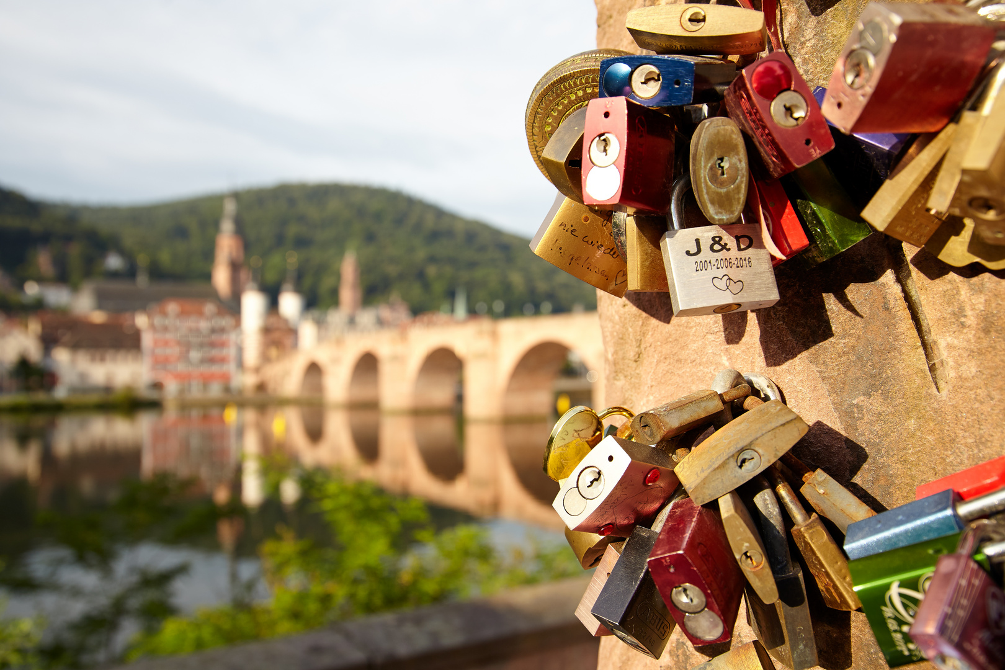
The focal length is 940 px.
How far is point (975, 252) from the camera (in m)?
0.28
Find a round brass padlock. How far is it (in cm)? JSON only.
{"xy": [562, 97], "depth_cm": 34.6}
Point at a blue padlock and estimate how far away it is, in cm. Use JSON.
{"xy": [665, 79], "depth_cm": 29.7}
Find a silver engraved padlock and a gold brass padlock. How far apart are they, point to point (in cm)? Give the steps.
Silver engraved padlock: pixel (714, 264), depth ~ 31.0 cm
Gold brass padlock: pixel (817, 549), depth ~ 30.2 cm
Offset across the image ~ 9.7 cm
Depth offset = 31.0 - 30.2 = 0.8 cm
Straight-line distance = sqrt(offset across the image**2 + depth offset**2) = sqrt(9.7**2 + 0.8**2) = 9.7 cm
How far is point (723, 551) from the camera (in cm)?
30.1
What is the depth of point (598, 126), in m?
0.31
